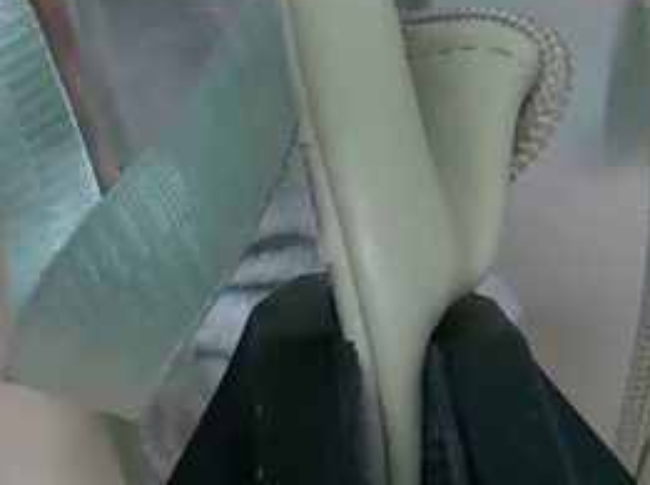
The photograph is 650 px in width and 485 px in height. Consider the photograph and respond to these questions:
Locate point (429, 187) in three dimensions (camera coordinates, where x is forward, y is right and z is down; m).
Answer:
(0.083, 0.009, -0.005)

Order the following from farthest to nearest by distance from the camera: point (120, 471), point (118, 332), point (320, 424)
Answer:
1. point (120, 471)
2. point (118, 332)
3. point (320, 424)

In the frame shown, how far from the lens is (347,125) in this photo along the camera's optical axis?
0.084 meters

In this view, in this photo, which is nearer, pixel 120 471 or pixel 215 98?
pixel 215 98

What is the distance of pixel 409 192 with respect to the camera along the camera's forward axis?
0.265ft

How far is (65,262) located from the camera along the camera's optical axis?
0.129 m

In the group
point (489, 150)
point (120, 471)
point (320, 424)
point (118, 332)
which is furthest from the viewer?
point (120, 471)

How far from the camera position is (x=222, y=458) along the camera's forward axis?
0.070 metres

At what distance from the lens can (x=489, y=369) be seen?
0.075m

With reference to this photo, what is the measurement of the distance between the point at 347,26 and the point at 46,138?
0.118m

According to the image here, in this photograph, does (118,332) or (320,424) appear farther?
(118,332)

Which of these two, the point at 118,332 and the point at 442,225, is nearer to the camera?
the point at 442,225

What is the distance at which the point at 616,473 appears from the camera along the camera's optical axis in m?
0.069

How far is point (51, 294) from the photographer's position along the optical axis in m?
0.133

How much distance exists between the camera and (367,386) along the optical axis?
75 mm

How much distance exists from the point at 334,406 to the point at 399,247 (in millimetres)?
15

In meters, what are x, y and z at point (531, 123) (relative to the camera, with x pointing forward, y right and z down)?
(0.095, 0.020, -0.011)

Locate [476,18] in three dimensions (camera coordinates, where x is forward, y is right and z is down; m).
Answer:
(0.097, 0.015, -0.022)

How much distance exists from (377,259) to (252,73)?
3.3 centimetres

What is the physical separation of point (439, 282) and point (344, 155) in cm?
1.3

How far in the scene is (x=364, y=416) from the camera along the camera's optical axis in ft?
0.243
